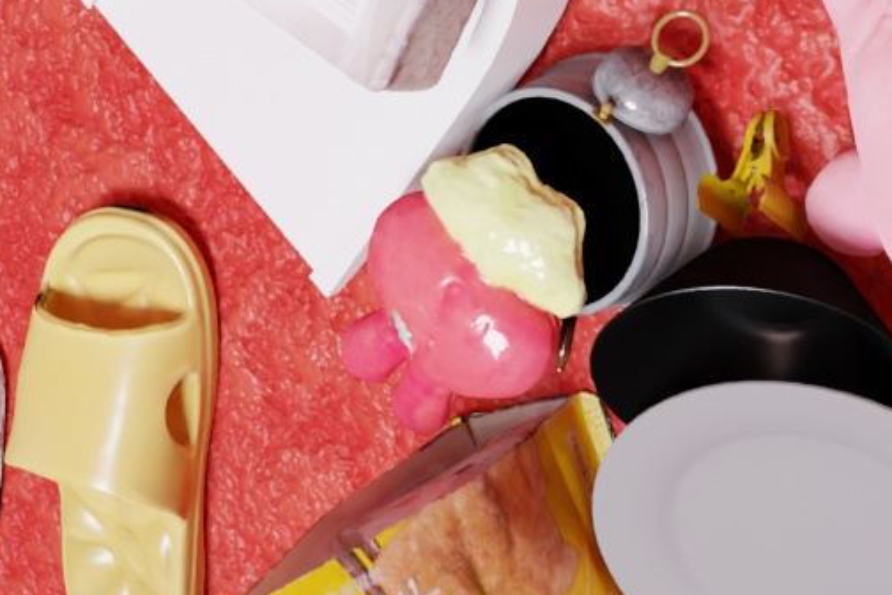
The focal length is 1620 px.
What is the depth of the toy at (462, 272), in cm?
63.5
